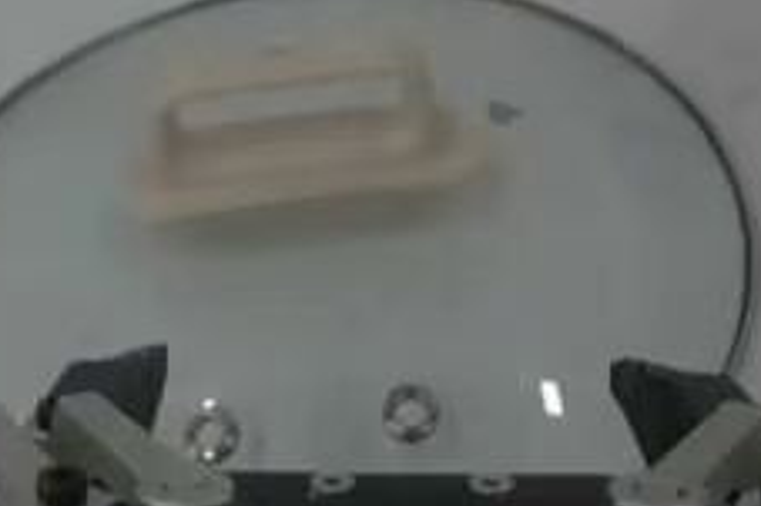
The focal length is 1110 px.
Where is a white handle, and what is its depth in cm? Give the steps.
Location: (303, 135)
Endpoints: (145, 146), (454, 108)
Apparent span = √((454 - 145)² + (146 - 108)²) = 311 px
True span ≈ 9.5 cm
Depth = focal length × true span / apparent span = 1110 × 9.5 / 311 = 33.9 cm
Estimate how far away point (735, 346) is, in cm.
30.6
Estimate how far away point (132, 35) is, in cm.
45.3
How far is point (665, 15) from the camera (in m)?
0.435
